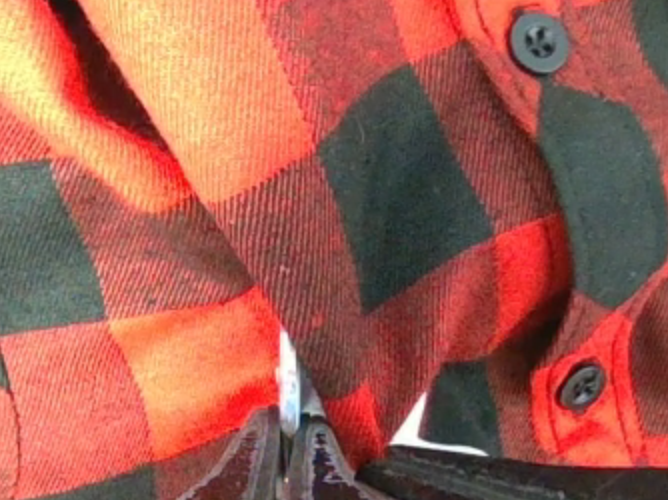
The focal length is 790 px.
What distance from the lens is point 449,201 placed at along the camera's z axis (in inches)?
5.81

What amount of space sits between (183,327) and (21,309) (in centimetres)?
3.2

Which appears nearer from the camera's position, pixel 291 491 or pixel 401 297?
pixel 291 491

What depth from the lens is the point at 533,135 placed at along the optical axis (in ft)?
0.48

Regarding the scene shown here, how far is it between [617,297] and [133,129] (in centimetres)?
9.9

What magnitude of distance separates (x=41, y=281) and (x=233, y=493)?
0.08 metres

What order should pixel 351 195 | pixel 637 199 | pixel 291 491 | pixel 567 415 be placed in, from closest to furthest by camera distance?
pixel 291 491 < pixel 351 195 < pixel 637 199 < pixel 567 415

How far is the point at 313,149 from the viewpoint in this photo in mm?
124

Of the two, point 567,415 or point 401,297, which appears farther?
point 567,415

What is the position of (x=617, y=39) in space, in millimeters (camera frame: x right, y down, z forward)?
(55, -41, 158)

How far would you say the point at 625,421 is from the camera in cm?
18.3

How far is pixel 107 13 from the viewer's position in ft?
0.38

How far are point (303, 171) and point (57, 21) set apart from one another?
0.140 ft

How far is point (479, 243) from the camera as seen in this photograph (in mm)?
146

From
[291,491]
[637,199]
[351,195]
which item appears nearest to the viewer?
[291,491]

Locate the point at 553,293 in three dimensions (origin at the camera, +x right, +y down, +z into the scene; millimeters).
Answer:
(44, 9, 159)

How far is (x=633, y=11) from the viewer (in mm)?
157

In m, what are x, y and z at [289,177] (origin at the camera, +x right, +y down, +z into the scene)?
(-0.007, -0.011, 0.123)

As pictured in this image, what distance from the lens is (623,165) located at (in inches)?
5.96

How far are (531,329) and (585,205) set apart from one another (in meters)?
0.03

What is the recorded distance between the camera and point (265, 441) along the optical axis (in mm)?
119

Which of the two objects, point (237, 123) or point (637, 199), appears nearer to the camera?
point (237, 123)

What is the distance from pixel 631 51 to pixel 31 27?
0.11 meters
